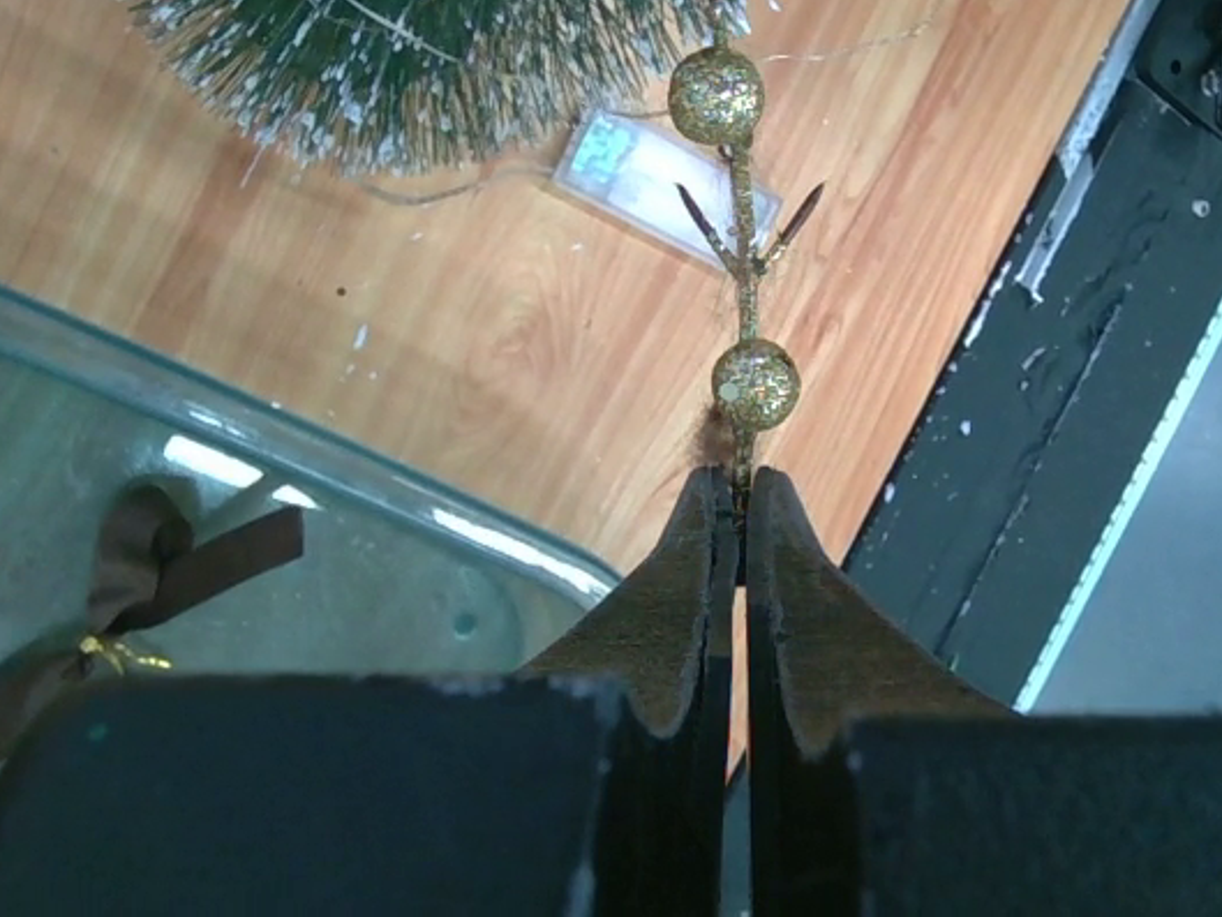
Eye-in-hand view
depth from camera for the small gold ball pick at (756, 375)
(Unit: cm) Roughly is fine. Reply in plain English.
The distance from the camera to the small gold ball pick at (756, 375) is 13 centimeters.
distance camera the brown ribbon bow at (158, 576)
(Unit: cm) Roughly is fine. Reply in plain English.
The range from the camera to the brown ribbon bow at (158, 576) is 31 centimeters.
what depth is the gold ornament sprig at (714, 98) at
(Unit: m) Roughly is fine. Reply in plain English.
The camera sees the gold ornament sprig at (714, 98) at a depth of 0.13 meters.
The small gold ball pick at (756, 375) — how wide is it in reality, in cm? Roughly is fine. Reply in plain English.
A grasp on the small gold ball pick at (756, 375) requires a jaw opening of about 1 centimeter.
